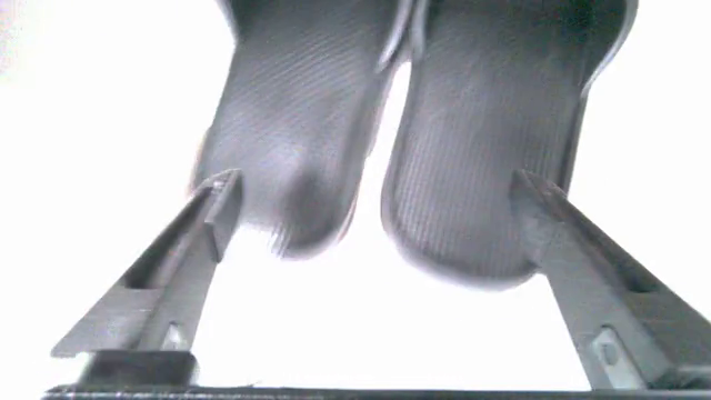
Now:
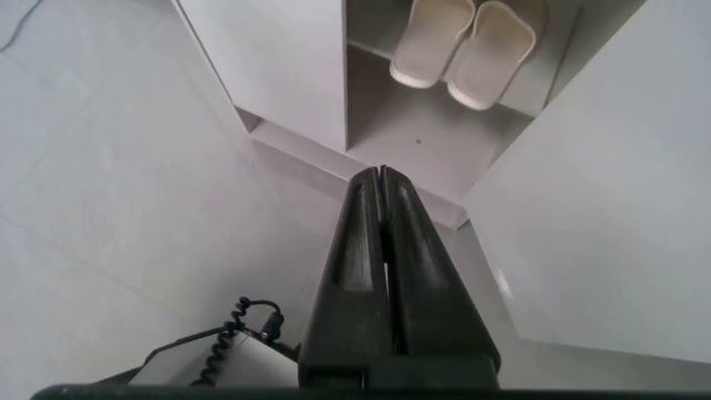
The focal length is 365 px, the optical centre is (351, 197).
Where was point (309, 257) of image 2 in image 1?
out of view
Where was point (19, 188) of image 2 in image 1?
out of view
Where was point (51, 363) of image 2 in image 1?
out of view
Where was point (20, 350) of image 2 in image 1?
out of view
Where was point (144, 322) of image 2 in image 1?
out of view
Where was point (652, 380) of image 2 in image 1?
out of view
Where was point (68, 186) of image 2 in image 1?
out of view
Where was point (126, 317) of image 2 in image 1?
out of view
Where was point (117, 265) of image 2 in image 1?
out of view
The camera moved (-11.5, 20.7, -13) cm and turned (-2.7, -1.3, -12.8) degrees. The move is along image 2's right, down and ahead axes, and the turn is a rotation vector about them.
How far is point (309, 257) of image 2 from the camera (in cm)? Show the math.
Match in image 1: out of view, so can't triangulate
Estimated depth ≈ 82.0 cm
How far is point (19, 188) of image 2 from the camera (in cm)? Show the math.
Match in image 1: out of view, so can't triangulate
Estimated depth ≈ 91.1 cm
